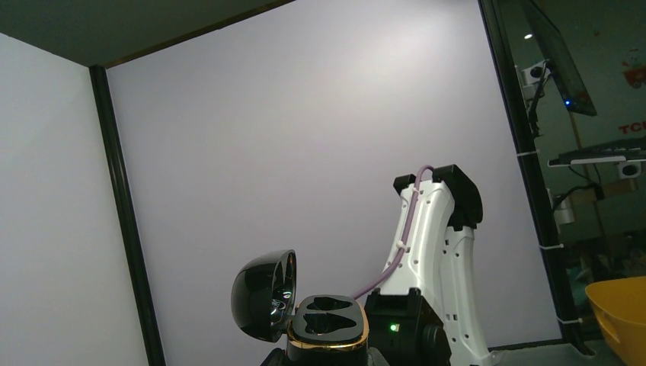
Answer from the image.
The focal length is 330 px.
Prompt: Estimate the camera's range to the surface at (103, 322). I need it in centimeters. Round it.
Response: 78cm.

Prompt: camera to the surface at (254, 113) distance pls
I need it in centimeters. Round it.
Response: Close to 85cm.

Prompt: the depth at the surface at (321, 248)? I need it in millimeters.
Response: Roughly 812mm from the viewpoint.

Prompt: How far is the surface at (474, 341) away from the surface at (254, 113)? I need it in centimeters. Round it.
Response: I get 69cm.

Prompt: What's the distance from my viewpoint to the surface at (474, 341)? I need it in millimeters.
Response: Its depth is about 433mm.

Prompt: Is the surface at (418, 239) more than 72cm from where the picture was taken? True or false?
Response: False

